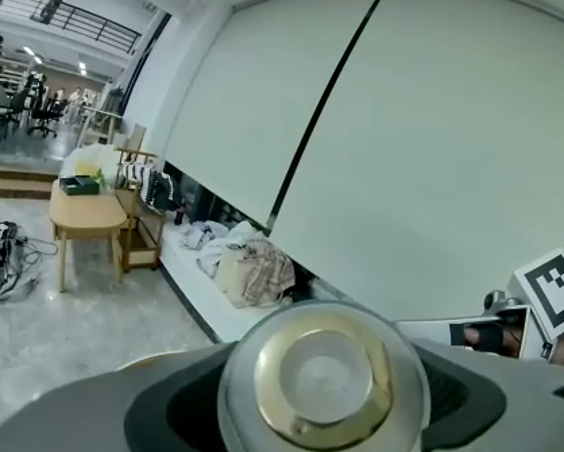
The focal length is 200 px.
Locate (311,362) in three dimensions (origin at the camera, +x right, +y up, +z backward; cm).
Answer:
(1.0, -5.7, -7.4)

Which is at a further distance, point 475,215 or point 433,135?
point 433,135

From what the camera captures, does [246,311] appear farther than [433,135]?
Yes

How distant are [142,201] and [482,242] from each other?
6.361ft

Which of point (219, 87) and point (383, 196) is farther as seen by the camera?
point (219, 87)

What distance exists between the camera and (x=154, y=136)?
1978 mm

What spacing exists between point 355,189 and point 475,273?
24.10 inches

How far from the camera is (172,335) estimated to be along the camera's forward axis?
43.10 inches

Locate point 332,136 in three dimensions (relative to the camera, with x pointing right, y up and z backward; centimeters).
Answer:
(23.4, 44.3, -94.7)

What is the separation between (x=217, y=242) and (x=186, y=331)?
0.612 meters

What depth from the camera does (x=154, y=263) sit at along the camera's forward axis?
5.176 feet

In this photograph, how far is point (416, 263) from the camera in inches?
26.85

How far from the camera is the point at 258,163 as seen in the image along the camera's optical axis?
122.4 centimetres

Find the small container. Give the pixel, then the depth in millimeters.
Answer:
[323, 396], 65 millimeters

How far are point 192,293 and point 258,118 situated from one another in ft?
3.898

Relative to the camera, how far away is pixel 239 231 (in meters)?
1.139

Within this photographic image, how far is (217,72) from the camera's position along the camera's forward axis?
5.420 ft

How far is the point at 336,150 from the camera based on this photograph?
93.2 cm
